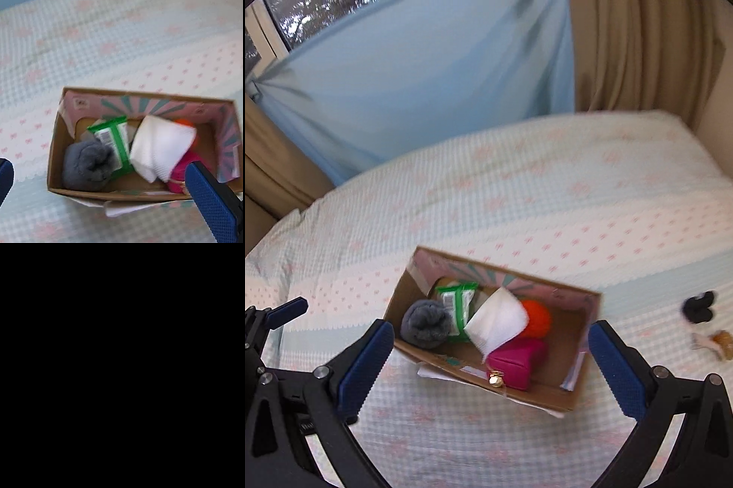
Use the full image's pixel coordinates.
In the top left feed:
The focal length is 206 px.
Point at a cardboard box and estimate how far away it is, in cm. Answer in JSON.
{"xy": [236, 132], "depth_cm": 29.9}
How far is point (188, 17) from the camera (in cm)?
55.2
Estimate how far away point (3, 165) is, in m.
0.099
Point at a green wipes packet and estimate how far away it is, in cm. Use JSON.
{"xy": [113, 137], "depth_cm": 35.3}
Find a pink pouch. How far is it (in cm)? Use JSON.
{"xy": [176, 172], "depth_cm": 28.0}
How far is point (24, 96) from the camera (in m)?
0.458
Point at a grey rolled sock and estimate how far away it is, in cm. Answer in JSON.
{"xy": [88, 165], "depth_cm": 29.8}
